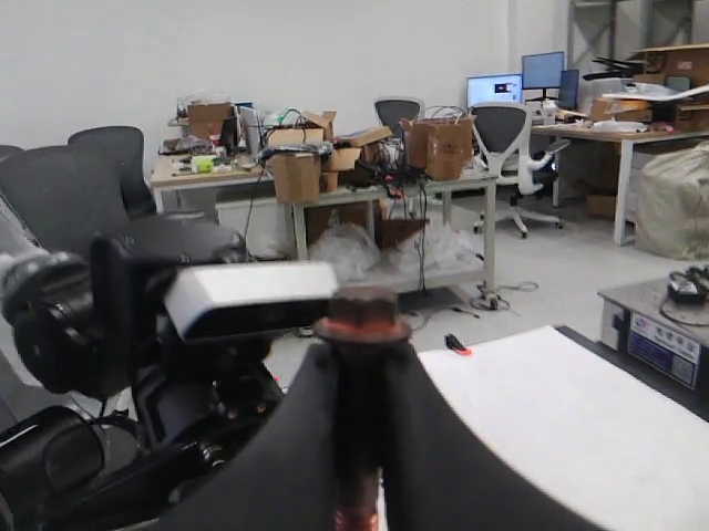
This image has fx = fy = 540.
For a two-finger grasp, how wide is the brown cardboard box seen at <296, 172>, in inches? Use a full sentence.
The width across the brown cardboard box seen at <296, 172> works out to 7.2 inches.

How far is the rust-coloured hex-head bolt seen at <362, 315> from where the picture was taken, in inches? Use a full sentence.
From the lens, the rust-coloured hex-head bolt seen at <362, 315> is about 4.2 inches away.

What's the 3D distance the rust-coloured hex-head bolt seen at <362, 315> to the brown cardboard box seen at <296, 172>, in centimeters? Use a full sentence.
The distance of the rust-coloured hex-head bolt seen at <362, 315> from the brown cardboard box seen at <296, 172> is about 203.9 centimeters.

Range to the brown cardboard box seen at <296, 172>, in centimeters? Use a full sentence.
Measured from the camera, the brown cardboard box seen at <296, 172> is 211.1 centimeters away.

